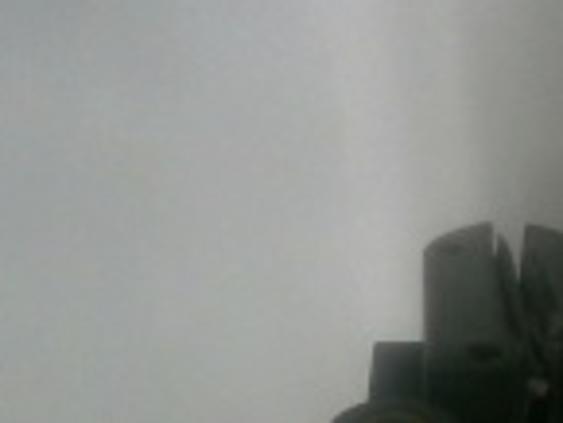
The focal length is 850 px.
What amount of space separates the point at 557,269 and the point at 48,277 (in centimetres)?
10.4

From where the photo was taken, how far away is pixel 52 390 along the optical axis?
0.167 m

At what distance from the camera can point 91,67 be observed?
0.545 ft

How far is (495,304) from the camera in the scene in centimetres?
9.1

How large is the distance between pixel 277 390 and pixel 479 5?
82 mm

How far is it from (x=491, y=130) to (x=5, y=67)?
9.1 centimetres

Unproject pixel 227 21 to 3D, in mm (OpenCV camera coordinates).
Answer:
(-9, -35, 163)

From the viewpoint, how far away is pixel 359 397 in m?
0.160

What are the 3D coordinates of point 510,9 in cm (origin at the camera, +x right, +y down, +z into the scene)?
(4.3, -3.8, 15.7)

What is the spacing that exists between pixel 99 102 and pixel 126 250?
0.092 feet

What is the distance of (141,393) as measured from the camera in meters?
0.165

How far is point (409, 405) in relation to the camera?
0.257 ft

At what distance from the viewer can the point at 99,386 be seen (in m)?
0.166

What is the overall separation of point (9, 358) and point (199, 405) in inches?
1.44

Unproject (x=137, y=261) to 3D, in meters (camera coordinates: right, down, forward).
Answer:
(-0.026, 0.010, 0.165)

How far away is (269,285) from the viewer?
0.162 meters

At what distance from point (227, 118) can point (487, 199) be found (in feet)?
0.169

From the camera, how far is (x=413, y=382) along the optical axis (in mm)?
88
